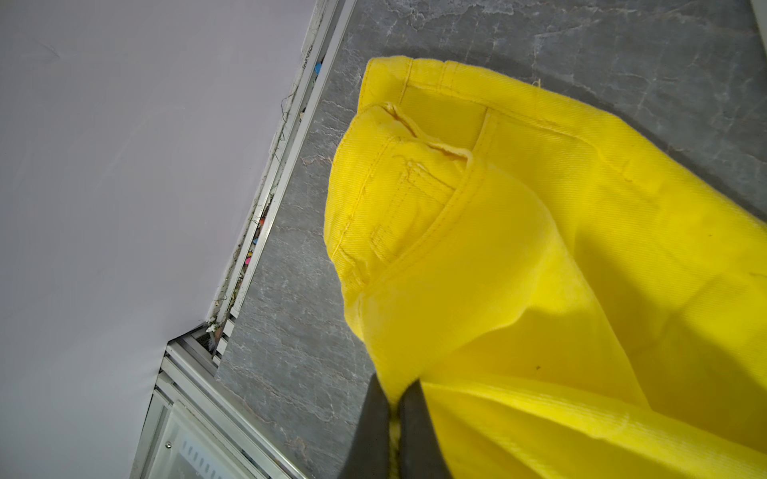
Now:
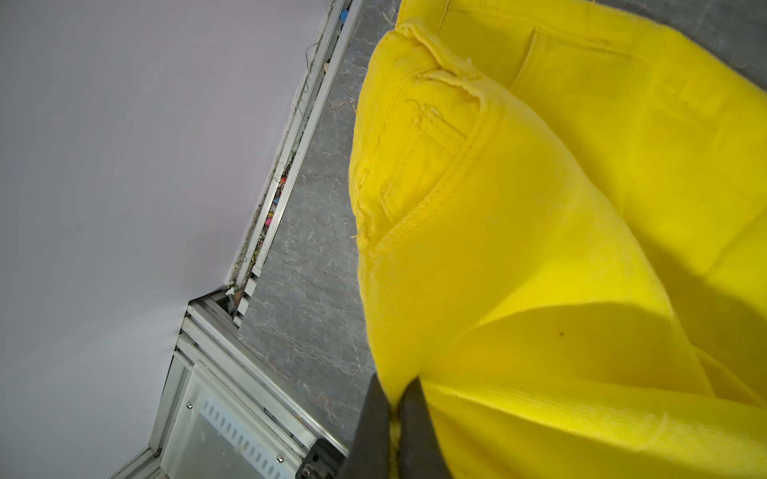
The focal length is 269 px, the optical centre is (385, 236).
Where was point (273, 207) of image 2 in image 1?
[252, 247]
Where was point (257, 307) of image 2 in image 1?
[234, 350]
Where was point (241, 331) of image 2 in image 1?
[219, 373]
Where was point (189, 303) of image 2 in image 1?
[169, 343]
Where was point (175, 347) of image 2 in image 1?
[155, 386]
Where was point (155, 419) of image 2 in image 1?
[134, 457]
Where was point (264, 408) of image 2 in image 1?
[242, 450]
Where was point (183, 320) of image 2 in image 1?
[162, 360]
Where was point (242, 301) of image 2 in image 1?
[221, 340]
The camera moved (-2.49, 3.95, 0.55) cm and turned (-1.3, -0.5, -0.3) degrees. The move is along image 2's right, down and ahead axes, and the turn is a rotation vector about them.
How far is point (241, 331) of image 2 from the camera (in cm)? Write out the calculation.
Match in image 1: (219, 373)
Lens distortion: small, but non-square pixels can throw off triangulation
Estimated depth ~ 32.8 cm
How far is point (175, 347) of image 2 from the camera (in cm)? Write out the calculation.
Match in image 1: (155, 386)
Lens distortion: small, but non-square pixels can throw off triangulation
Estimated depth ~ 37.6 cm
